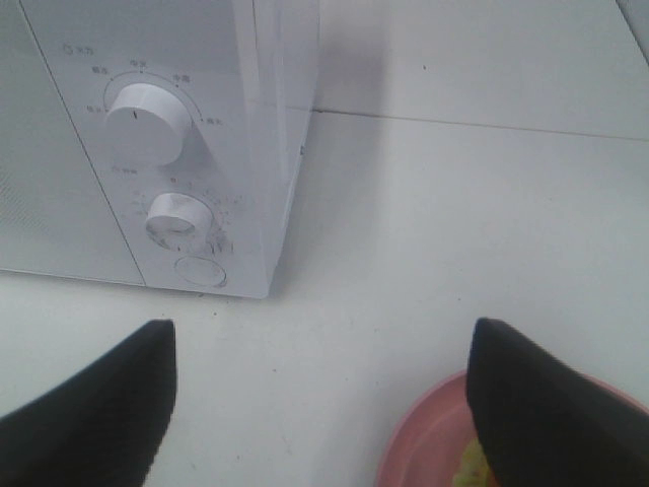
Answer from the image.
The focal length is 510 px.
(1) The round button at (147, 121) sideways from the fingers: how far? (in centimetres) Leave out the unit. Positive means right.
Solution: -7.8
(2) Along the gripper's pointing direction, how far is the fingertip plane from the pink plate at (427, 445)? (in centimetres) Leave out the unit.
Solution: 14.4
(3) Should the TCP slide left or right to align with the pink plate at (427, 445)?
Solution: right
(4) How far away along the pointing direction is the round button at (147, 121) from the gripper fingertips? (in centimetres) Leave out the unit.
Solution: 13.5
